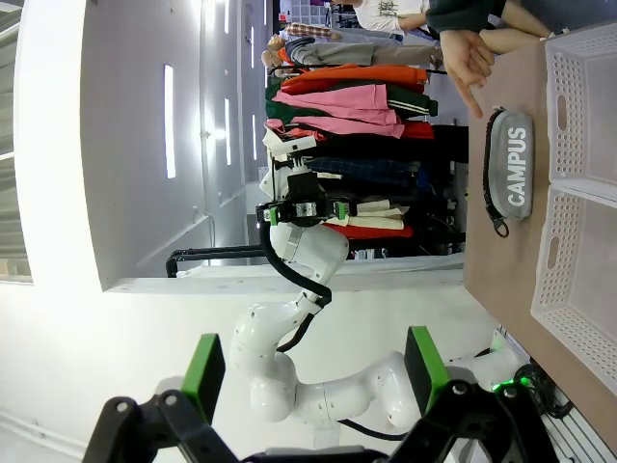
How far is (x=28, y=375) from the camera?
194.1 cm

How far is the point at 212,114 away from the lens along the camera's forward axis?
14.104 feet

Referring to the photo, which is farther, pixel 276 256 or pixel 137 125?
pixel 137 125

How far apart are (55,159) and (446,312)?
8.217ft

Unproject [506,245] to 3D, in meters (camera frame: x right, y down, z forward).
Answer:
(0.426, 0.018, 0.678)

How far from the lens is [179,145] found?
3239 mm

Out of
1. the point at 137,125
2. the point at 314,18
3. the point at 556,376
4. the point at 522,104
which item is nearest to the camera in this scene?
the point at 556,376

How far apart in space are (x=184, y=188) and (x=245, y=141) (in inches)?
109.14

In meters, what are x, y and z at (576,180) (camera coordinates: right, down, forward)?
(0.384, -0.081, 0.398)

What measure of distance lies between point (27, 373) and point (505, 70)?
328.2 centimetres

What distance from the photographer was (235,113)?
538.5 centimetres

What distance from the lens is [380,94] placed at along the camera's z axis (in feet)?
5.25

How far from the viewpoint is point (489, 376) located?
0.77 meters

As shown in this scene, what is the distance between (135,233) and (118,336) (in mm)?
792

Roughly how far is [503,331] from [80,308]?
2.25 metres

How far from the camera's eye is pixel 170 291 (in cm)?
186.3

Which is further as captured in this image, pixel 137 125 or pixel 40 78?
pixel 137 125

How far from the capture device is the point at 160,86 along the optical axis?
8.936 ft

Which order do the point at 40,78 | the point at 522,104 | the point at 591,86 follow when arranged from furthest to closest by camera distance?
the point at 40,78
the point at 522,104
the point at 591,86

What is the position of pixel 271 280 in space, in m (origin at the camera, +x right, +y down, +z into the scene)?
(-0.227, 0.252, 2.033)

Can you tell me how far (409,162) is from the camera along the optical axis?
1.80 metres

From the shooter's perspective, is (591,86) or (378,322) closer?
(591,86)

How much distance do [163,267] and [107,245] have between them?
2.860 feet
